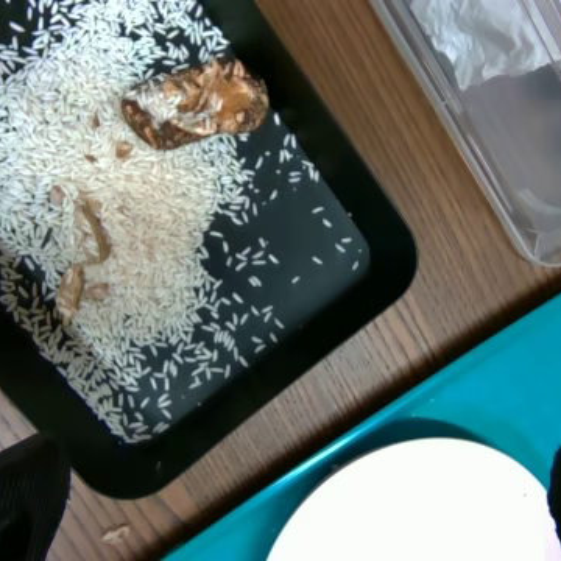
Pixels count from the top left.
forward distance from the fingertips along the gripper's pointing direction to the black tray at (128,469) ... 10.6 cm
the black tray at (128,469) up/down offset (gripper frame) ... 11.5 cm down
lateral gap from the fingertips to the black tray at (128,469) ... 8.8 cm to the left
